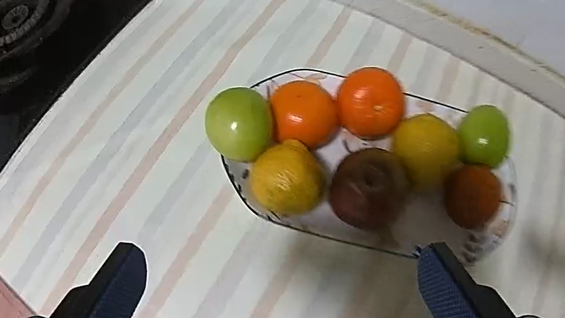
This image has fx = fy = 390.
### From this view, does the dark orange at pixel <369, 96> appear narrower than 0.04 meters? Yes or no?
no

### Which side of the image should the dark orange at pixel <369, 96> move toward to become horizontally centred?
left

